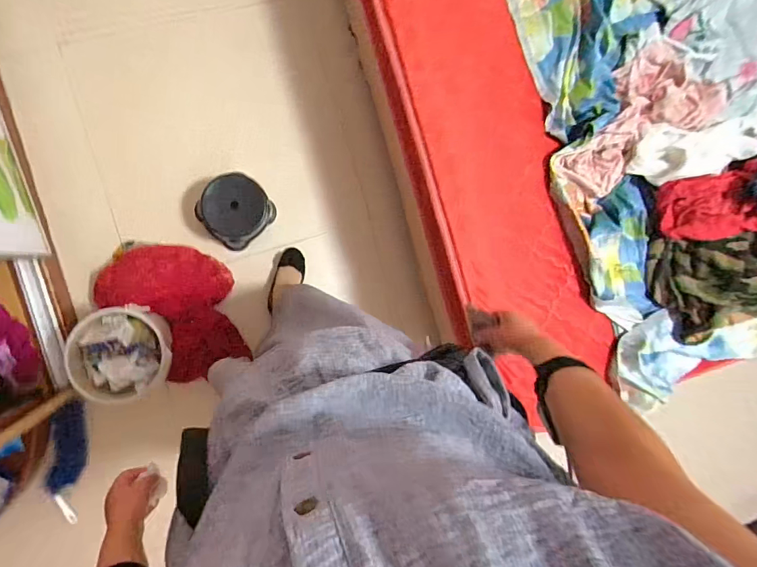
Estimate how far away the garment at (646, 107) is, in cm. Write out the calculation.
Edges: (687, 64), (582, 191)
Actual span parallel to the image plane ≈ 38.8 cm
Apparent span = √((687 − 582)² + (191 − 64)²) = 165 px
Focal length ≈ 410 px
Distance = focal length × actual span ÷ apparent span = 410 × 38.8 ÷ 165 = 96.4 cm
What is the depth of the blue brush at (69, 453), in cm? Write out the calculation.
Edges: (78, 399), (68, 521)
Actual span parallel to the image plane ≈ 37.0 cm
Apparent span = √((78 − 68)² + (521 − 399)²) = 122 px
Distance = focal length × actual span ÷ apparent span = 410 × 37.0 ÷ 122 = 124.3 cm
